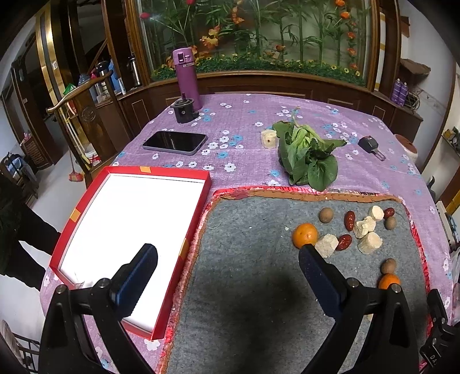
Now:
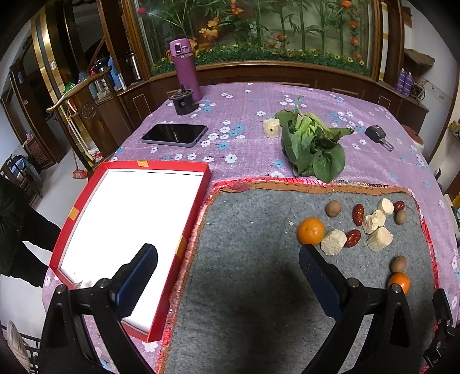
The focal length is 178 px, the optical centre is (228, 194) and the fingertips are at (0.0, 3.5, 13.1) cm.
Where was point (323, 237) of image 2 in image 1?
[316, 241]
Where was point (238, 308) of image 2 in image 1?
[238, 306]
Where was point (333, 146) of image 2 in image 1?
[327, 157]
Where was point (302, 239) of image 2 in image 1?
[296, 242]
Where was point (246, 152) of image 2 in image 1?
[245, 161]
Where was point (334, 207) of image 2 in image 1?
[327, 213]
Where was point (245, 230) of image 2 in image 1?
[244, 234]
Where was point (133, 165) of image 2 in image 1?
[136, 170]
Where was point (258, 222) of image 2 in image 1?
[256, 227]
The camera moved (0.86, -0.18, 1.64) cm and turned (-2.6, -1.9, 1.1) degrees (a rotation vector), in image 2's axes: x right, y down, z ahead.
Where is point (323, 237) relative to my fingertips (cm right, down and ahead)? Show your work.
Same point in image 1: (316, 241)
Lens distortion: too large to triangulate
Estimated depth: about 17.8 cm
Right of the camera: about 10.9 cm
Down from the camera: about 5.0 cm
From the fingertips = (right, down, depth) - fingertips = (10.9, 5.0, 17.8) - (0.0, 3.5, 13.1) = (10.9, 1.5, 4.7) cm
If I closed now, would that point be between the fingertips? no
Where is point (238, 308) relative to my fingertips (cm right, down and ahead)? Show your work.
Same point in image 1: (238, 306)
Lens distortion: noticeable, but triangulation still works here
Corrected for the turn = (238, 306) rotated by (2.6, 1.9, -1.1) degrees = (246, 295)
Parallax in y = 295 - 308 = -13 px
Pixels from centre = 295 - 194 = 101 px
Depth = (focal length * move down - pixels from centre * move ahead) / parallax = (178 * (-0.18) - 101 * 1.64) / (-13) = (-32.04 - 165.64) / (-13) = -197.68 / (-13) = 15.2 cm
Right of the camera: about 1.0 cm
Down from the camera: about 11.4 cm
From the fingertips = (right, down, depth) - fingertips = (1.0, 11.4, 15.2) - (0.0, 3.5, 13.1) = (1.0, 7.9, 2.1) cm
If I closed now, would that point be between the fingertips? no
